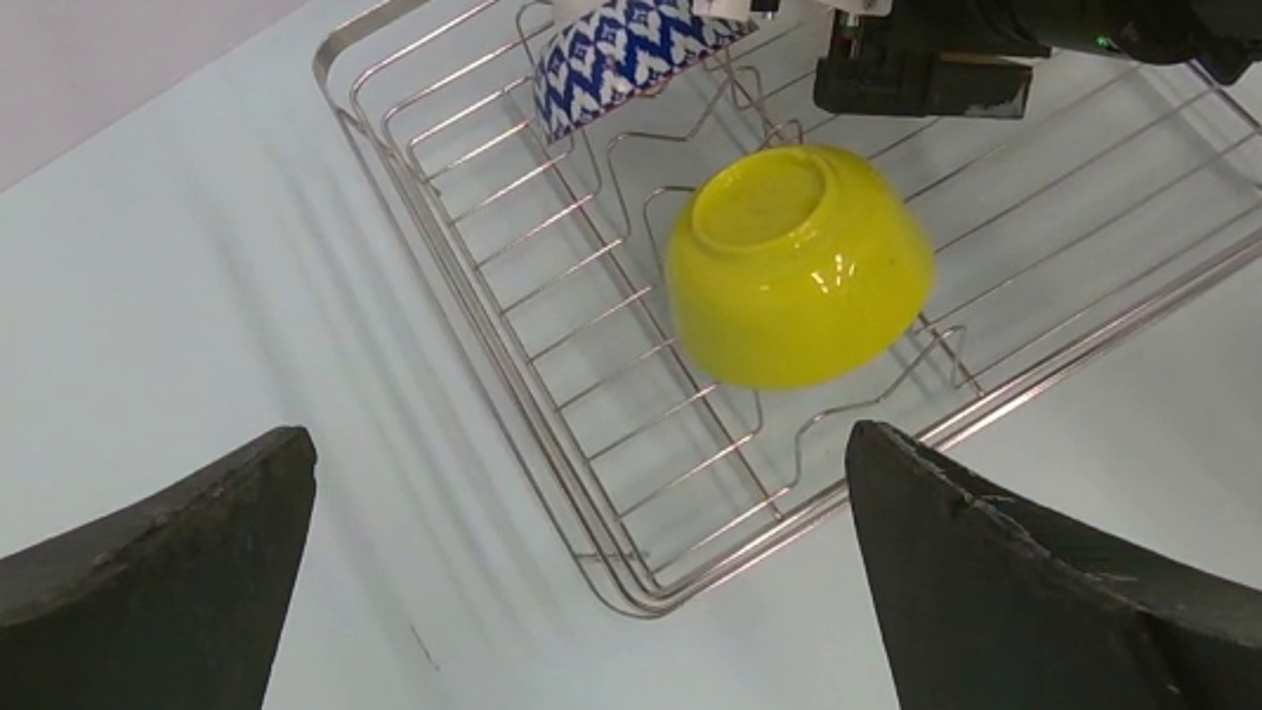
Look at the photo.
(1) Which way should the camera pan to bring the dish rack at x=1090, y=215 to the centre of the view, right or left?
Solution: Right.
(2) If x were measured leftward from the right edge, which of the dish rack at x=1090, y=215 and the image centre would have the higher x, the object or the centre?
Solution: The centre.
